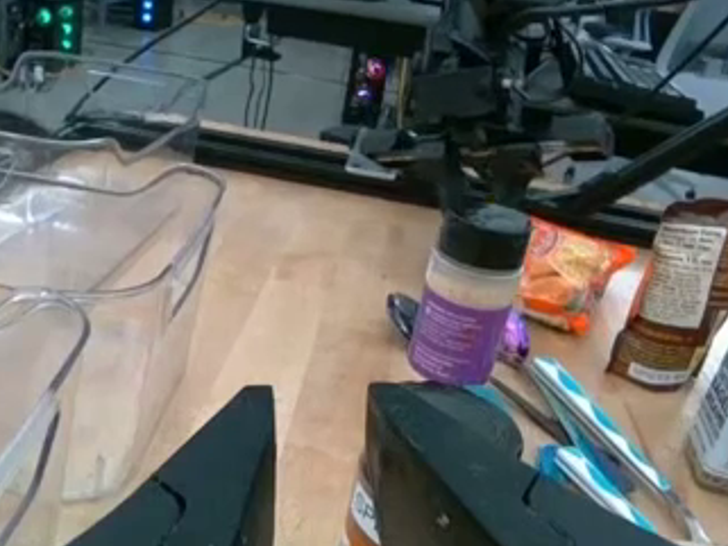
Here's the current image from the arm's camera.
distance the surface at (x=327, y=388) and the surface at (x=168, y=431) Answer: 9.8 cm.
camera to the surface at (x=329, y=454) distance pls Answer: 36.0 cm.
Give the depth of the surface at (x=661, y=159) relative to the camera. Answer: 73.1 cm.
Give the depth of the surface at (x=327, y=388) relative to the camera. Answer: 41.3 cm.
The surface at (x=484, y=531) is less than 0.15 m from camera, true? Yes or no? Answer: Yes.
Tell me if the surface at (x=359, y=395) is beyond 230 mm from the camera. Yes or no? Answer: Yes.
